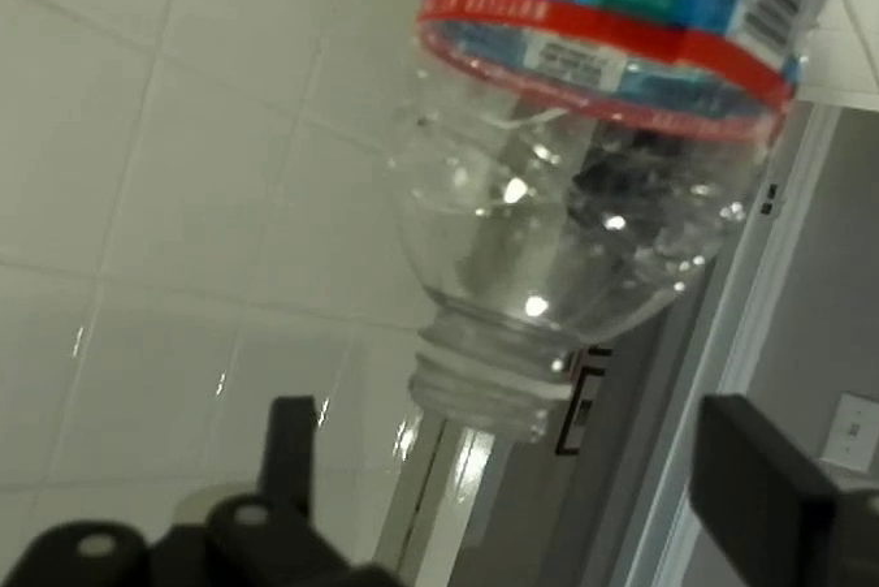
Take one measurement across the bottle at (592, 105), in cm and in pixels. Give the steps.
Physical span: about 5.7 cm
Edges: (416, 37), (759, 170)
Span in the image = sqrt((759 - 416)^2 + (170 - 37)^2) = 368 px
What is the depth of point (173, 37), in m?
0.462
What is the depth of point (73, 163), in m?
0.439
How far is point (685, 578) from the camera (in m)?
1.428
